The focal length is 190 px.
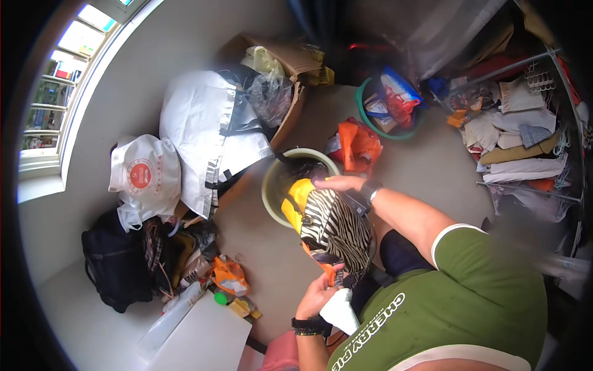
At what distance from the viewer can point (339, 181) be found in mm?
478

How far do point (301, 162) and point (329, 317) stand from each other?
0.659 meters

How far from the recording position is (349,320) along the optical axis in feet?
0.940

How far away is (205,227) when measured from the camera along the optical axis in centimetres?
111.8

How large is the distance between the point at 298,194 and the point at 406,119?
68.2 cm

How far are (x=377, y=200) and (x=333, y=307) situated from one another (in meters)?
0.246

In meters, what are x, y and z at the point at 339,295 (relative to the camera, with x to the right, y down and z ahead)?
(0.060, 0.202, 0.334)

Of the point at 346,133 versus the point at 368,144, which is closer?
the point at 346,133

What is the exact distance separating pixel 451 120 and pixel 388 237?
892 millimetres

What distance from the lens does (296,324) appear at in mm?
342

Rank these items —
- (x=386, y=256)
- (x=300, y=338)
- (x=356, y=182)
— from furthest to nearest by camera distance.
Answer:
1. (x=386, y=256)
2. (x=356, y=182)
3. (x=300, y=338)

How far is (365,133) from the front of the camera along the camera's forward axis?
92.4cm

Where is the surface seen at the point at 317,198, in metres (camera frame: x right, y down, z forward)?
(0.023, 0.013, 0.498)

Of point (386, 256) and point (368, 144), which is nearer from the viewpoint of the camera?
point (386, 256)

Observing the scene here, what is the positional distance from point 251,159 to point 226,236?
81.9 cm

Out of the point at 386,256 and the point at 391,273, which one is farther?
the point at 386,256

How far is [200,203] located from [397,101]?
98.7cm

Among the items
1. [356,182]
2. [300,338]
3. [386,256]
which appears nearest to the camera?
[300,338]

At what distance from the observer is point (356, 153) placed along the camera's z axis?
969mm

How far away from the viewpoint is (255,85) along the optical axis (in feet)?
1.885

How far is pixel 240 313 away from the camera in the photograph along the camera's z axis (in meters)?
1.055

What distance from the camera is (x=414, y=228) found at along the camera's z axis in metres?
0.315

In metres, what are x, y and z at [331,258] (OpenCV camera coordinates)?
(0.052, 0.154, 0.424)
